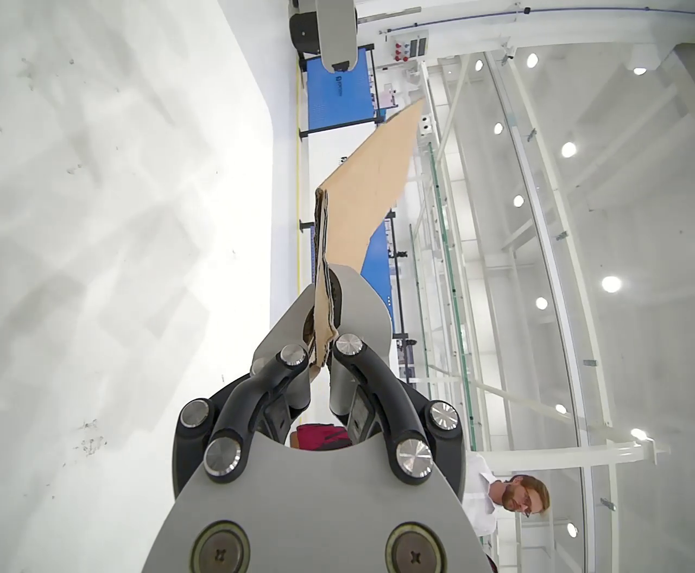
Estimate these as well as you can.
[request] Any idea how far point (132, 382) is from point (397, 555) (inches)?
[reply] About 9.5 inches.
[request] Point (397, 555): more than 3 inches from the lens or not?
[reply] no
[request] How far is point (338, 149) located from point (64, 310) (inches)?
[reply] My estimate is 137.7 inches.
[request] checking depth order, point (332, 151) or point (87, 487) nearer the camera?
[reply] Point (87, 487) sits closer.
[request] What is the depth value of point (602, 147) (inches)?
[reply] 104.1 inches.
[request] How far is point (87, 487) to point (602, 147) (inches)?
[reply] Straight line: 174.1 inches.
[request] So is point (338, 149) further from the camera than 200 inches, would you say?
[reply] no
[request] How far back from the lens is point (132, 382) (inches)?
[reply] Approximately 8.2 inches.
